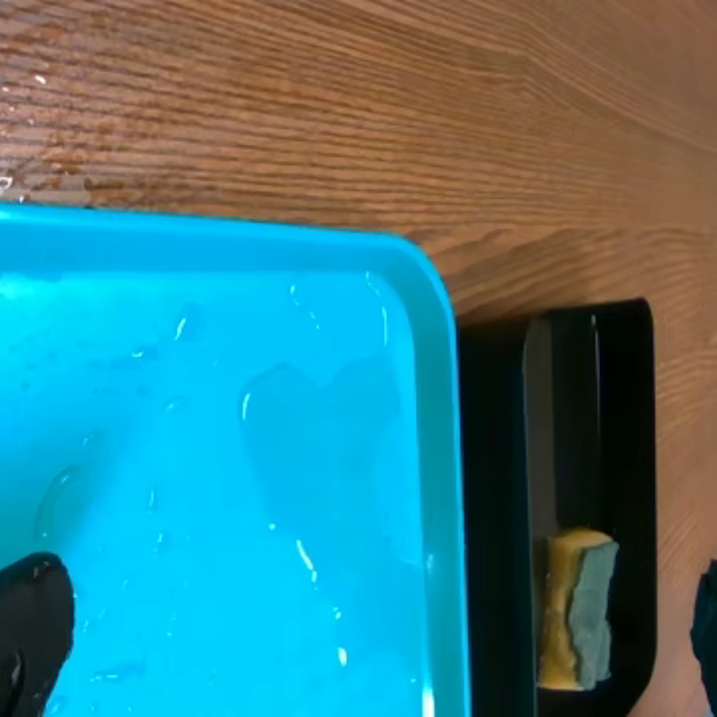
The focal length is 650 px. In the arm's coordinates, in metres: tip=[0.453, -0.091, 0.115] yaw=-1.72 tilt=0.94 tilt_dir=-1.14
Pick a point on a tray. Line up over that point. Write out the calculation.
Tray: at (142, 439)
Where the gripper would land: (36, 478)
Offset right in the image ≈ 0.031 m
Offset up in the image ≈ 0.009 m
Image right, in the arm's axes = (cos(yaw), sin(yaw)) = (cos(-1.72), sin(-1.72)) = (-0.149, -0.989)
Image up, in the arm's axes = (-sin(yaw), cos(yaw)) = (0.989, -0.149)
Move = offset right · image right + offset up · image up = 0.031 · (-0.149, -0.989) + 0.009 · (0.989, -0.149) = (0.004, -0.032) m
Goal = tip + move = (0.453, -0.091) + (0.004, -0.032) = (0.457, -0.123) m
Distance to move = √(0.004² + (-0.032)²) = 0.032 m
Lined up already (within 0.02 m)? 0.032 ≥ 0.02, so no
